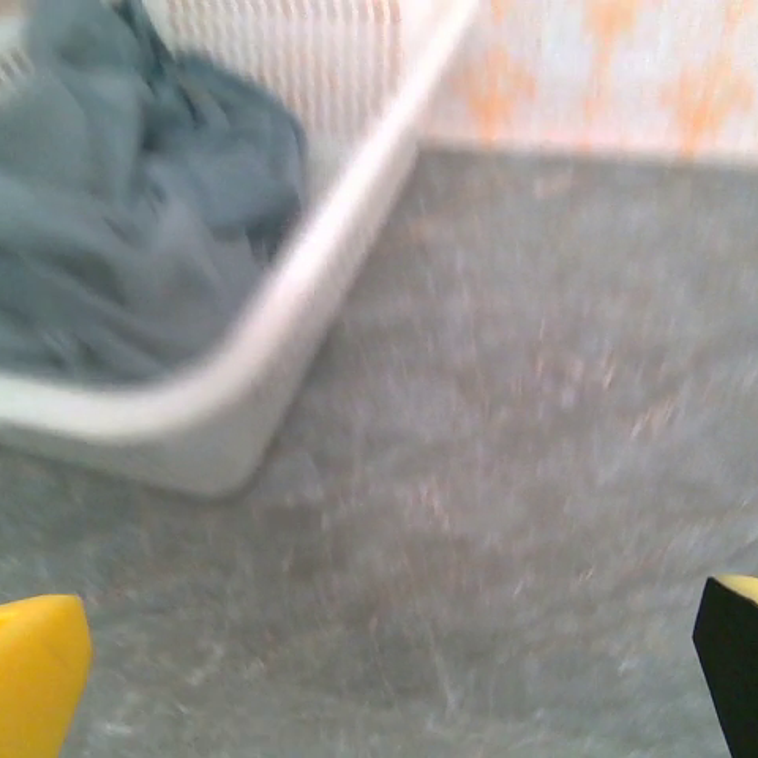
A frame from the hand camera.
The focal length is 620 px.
- Find how much the basket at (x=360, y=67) is above or below the end effector axis, per the wrist camera. Tell me briefly.
- Just 8.0 cm up.
- Tell me the sideways distance I'd have to cover to line up with the dark slate-grey cloth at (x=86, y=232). Tell me briefly.
- From here, 9.1 cm to the left.
- does the tool need to go right to center on the basket
(yes/no)
- no
- How far does the camera sit from the basket? Answer in a sentence.
- The depth is 38.6 cm.
- Distance the end effector must still advance to draw level with the dark slate-grey cloth? Tell me briefly.
- Looks like 11.4 cm.
